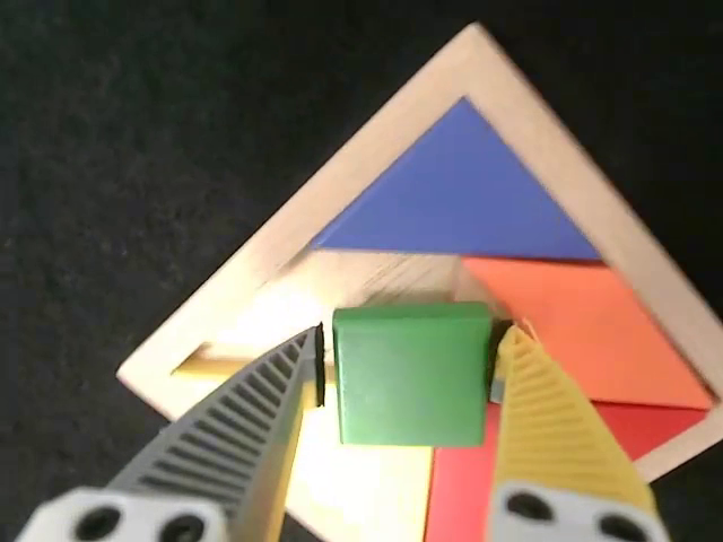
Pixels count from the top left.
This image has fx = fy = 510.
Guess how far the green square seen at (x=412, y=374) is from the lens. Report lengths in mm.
Roughly 119 millimeters
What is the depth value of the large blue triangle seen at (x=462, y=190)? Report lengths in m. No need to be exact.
Roughly 0.11 meters
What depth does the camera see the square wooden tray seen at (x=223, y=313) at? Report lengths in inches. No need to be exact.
Roughly 5 inches
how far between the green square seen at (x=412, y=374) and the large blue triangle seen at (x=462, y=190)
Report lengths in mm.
Roughly 43 millimeters
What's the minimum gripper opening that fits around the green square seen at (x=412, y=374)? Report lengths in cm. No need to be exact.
Roughly 3 centimeters
